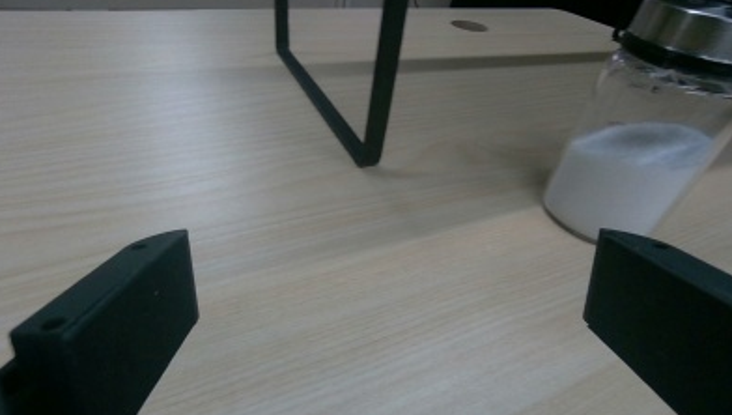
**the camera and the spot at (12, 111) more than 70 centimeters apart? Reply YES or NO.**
NO.

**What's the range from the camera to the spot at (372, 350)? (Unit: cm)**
Approximately 17.5 centimeters.

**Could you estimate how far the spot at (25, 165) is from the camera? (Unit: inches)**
Approximately 9.4 inches.

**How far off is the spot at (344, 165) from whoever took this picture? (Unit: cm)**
Approximately 28.0 centimeters.

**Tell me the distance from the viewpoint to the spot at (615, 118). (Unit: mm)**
Approximately 233 millimeters.

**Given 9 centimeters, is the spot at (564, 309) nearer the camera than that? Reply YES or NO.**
NO.

